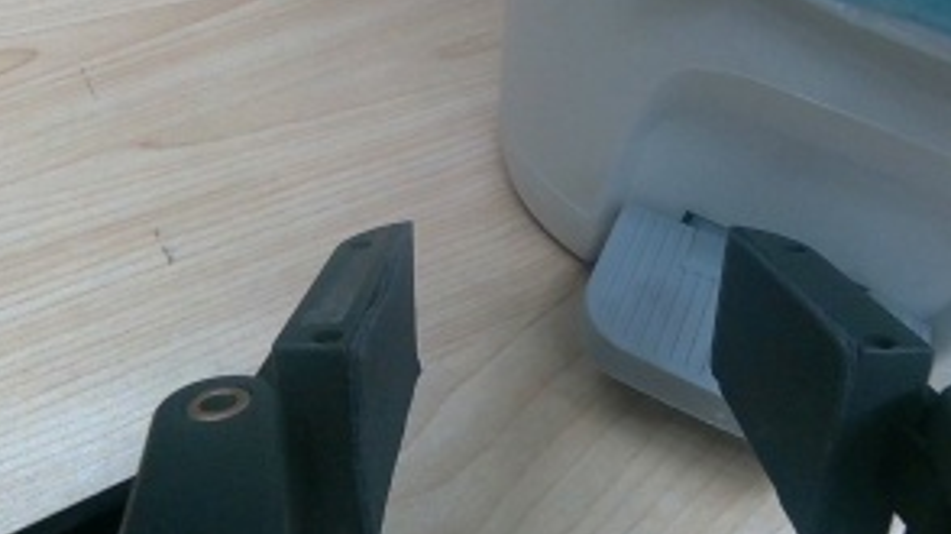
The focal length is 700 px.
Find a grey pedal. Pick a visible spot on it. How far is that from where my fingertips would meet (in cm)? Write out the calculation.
Where the fingertips would meet: at (567, 272), depth: about 11.2 cm
Grey pedal: at (658, 309), depth: about 14.1 cm
Forward = object depth - fingertip depth = 14.1 - 11.2 = 2.9 cm
Right of the fingertips: about 2.1 cm
Down from the fingertips: about 0.8 cm
Total distance = sqrt(forward^2 + right^2 + down^2) = sqrt(2.9^2 + 2.1^2 + 0.8^2) = 3.7 cm
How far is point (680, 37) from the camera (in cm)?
11.2
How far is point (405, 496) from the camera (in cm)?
14.4
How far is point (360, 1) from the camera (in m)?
0.232
